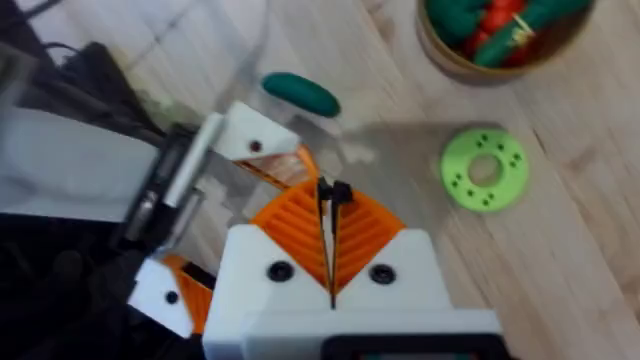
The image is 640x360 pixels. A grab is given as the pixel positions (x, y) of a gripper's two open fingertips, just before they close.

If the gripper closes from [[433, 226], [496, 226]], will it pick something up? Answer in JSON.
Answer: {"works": false, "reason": "misses"}

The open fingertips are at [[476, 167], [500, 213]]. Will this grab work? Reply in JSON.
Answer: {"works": true}

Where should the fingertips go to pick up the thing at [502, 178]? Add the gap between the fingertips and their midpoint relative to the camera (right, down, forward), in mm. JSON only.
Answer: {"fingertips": [[460, 212], [480, 170]], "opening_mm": 52, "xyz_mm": [162, 19, 407]}

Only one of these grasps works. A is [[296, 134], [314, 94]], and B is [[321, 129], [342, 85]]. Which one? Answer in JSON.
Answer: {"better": "B", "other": "finger_hits_object"}

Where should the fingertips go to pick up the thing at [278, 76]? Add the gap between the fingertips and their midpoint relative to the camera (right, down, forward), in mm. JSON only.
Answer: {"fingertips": [[305, 131], [319, 61]], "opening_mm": 79, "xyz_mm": [-14, -88, 414]}

